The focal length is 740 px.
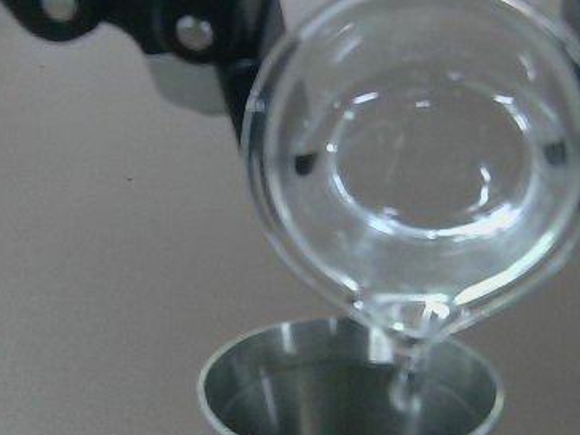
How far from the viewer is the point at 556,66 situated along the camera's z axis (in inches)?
4.53

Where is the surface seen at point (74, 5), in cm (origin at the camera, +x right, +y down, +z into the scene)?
(-3.3, -3.2, 11.3)

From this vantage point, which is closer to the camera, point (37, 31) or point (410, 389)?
point (37, 31)

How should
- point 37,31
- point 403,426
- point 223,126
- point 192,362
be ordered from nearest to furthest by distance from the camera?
point 37,31 → point 403,426 → point 192,362 → point 223,126

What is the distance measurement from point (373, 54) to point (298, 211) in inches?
1.15

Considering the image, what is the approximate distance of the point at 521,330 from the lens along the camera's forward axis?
1.165ft

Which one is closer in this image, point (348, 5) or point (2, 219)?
point (348, 5)

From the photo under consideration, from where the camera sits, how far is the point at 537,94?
12.1cm

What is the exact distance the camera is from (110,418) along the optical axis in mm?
338

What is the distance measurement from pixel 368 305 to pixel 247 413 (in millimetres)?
42

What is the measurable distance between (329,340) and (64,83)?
44.6cm

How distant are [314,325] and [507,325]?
212mm

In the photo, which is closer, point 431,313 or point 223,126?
point 431,313

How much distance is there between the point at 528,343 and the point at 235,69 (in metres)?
0.272

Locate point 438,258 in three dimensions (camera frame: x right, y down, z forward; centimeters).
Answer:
(2.7, 0.7, 13.2)

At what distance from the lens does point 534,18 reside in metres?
0.112

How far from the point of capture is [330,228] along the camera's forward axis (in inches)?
5.14

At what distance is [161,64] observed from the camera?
122 mm

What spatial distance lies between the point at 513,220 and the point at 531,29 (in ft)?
0.111

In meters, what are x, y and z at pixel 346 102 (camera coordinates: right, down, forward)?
(0.010, -0.020, 0.128)

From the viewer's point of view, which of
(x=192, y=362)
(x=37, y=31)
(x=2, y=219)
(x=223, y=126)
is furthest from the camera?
(x=223, y=126)

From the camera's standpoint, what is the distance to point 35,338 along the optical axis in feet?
1.235

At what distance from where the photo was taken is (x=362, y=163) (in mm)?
131
